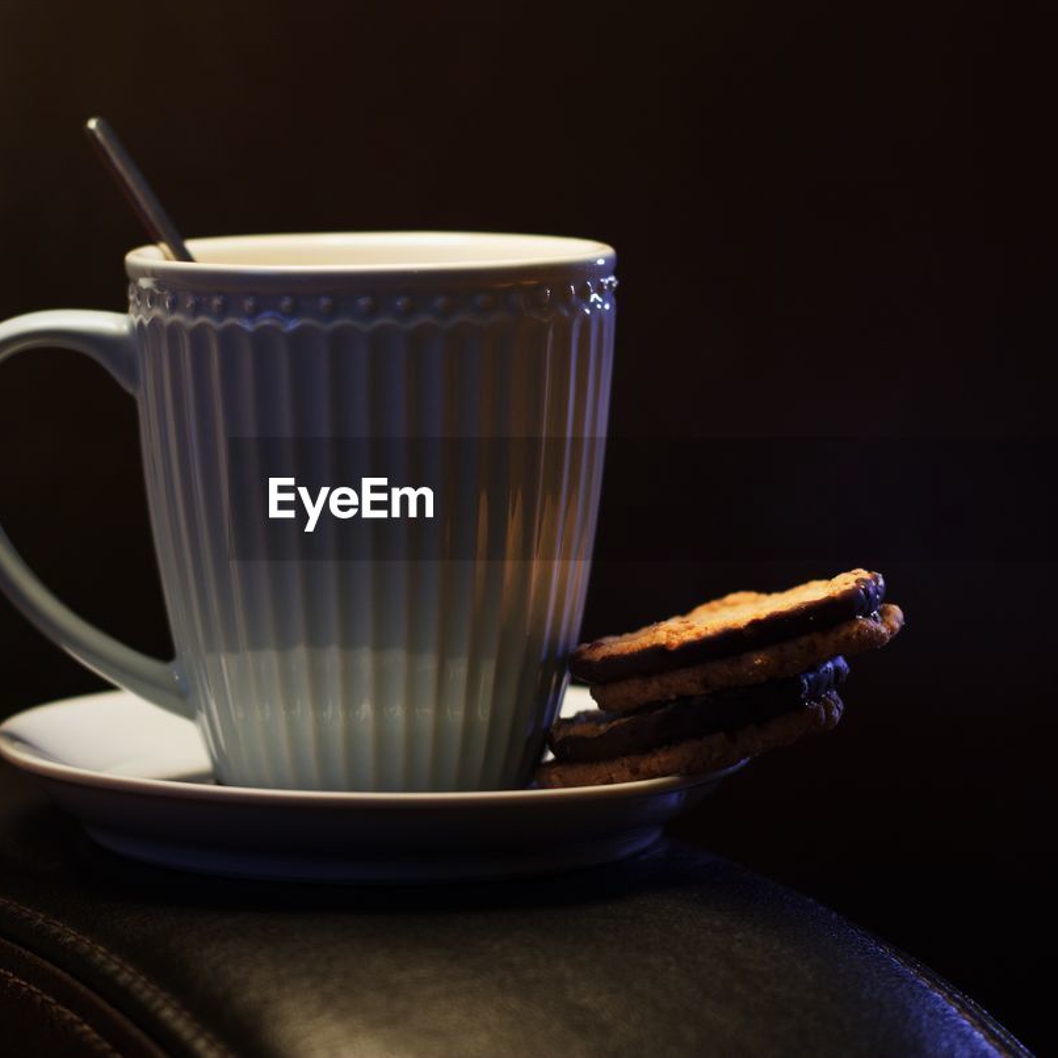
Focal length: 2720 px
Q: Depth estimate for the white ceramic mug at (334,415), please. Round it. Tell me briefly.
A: 19 inches.
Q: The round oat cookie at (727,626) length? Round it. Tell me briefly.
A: Maybe 2 inches.
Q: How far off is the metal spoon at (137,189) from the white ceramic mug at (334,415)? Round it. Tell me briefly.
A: Around 3 inches, point to point.
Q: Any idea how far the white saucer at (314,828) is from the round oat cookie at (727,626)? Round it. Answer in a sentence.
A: They're about 3 inches apart.
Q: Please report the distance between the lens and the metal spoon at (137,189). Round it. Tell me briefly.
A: Maybe 21 inches.
